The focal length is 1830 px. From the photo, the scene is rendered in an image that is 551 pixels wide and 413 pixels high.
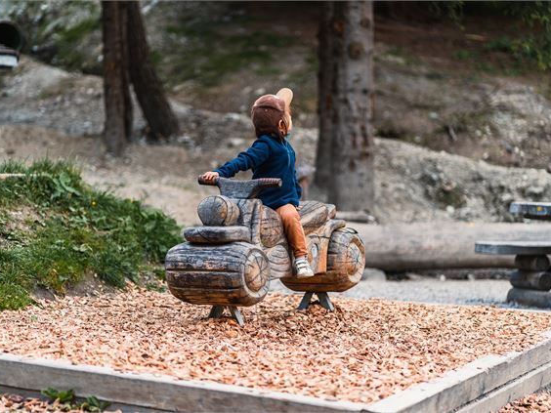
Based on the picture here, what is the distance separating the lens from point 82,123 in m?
35.6

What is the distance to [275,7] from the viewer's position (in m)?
45.1

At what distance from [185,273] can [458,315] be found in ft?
11.4

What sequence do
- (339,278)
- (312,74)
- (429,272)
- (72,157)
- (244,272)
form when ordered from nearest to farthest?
(244,272) → (339,278) → (429,272) → (72,157) → (312,74)

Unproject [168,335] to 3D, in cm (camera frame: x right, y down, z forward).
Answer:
(-70, 84, 1199)

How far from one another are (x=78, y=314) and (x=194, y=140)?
20.4 m

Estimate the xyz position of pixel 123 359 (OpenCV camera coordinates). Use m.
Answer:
(-0.85, 0.86, 10.31)

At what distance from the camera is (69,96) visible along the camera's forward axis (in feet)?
125

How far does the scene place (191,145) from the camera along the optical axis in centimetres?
3359

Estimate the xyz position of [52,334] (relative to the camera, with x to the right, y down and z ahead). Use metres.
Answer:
(-1.46, 0.83, 11.95)

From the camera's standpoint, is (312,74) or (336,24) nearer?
(336,24)

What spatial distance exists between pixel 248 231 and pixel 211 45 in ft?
96.0

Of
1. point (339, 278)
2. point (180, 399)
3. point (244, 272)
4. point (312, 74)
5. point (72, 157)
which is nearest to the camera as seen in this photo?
point (180, 399)

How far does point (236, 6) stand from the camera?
149 feet

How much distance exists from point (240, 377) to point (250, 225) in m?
2.97

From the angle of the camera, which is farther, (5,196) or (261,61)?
(261,61)

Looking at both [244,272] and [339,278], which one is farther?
[339,278]

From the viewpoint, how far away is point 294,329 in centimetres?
1315

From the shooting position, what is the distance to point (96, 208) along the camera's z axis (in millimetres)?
17670

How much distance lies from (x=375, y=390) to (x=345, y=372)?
756mm

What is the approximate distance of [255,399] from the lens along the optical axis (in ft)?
29.0

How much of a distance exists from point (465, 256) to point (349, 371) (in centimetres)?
1330

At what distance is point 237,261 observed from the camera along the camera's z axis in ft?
39.3
